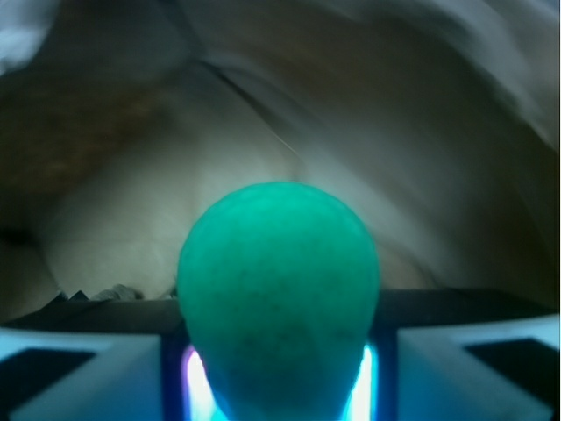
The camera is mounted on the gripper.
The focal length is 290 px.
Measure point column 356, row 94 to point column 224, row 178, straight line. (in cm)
Around 7.8 centimetres.
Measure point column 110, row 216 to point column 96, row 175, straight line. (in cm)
Around 2.7 centimetres.
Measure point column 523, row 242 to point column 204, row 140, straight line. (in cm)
Around 15.8 centimetres.
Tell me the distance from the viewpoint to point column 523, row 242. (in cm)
Around 10.7 centimetres.
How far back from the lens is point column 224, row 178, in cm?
Around 15.8 centimetres.
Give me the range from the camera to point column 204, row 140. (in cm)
Around 16.3 centimetres.
